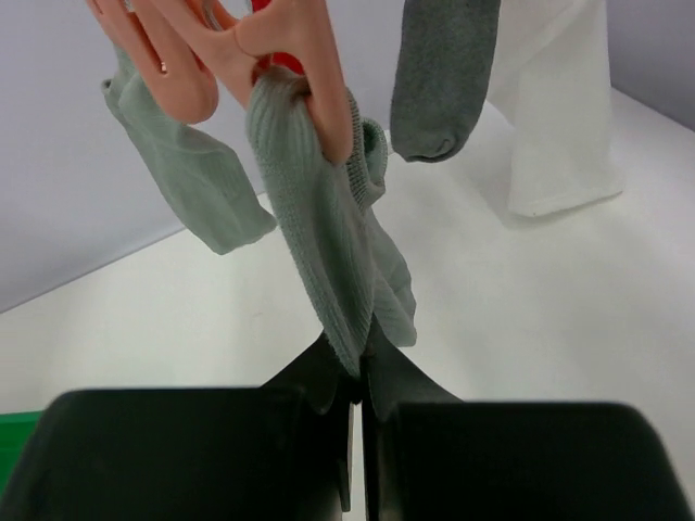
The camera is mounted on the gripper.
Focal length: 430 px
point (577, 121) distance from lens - 38 centimetres
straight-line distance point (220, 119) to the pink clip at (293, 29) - 59 centimetres
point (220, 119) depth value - 61 centimetres
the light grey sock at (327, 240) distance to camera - 10 centimetres
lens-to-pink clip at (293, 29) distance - 7 centimetres
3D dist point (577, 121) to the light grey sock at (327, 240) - 37 centimetres
